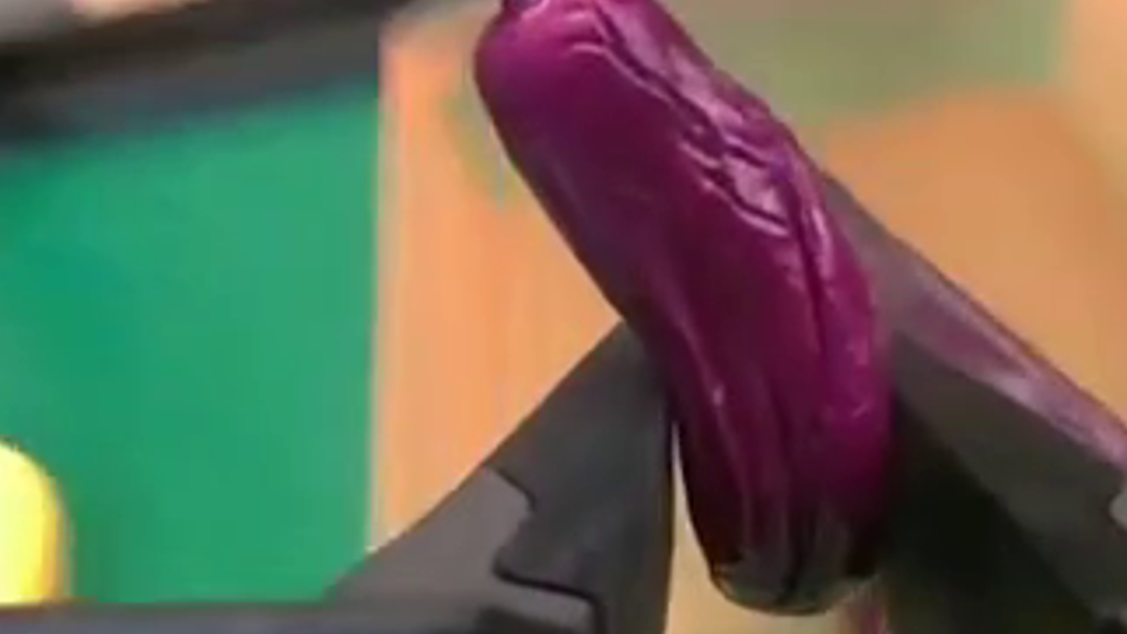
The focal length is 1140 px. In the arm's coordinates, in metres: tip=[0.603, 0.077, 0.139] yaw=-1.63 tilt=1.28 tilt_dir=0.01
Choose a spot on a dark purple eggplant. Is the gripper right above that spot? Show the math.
Dark purple eggplant: pixel (694, 288)
Going straight down, the gripper lands at: (773, 368)
Offset right in the image ~ -0.002 m
Offset up in the image ~ -0.012 m (as if seen from straight overhead; perspective puts the point's pixel above the landing spot)
Image right, in the arm's axes = (cos(yaw), sin(yaw)) = (cos(-1.63), sin(-1.63)) = (-0.059, -0.998)
Image up, in the arm's axes = (-sin(yaw), cos(yaw)) = (0.998, -0.059)
Move = offset right * image right + offset up * image up = -0.002 * (-0.059, -0.998) + (-0.012) * (0.998, -0.059) = (-0.012, 0.003) m
New position = tip + move = (0.603, 0.077) + (-0.012, 0.003) = (0.591, 0.080) m
Length of the move = sqrt((-0.012)**2 + 0.003**2) = 0.012 m
Lined up (within 0.02 m)? 0.012 < 0.02, so yes
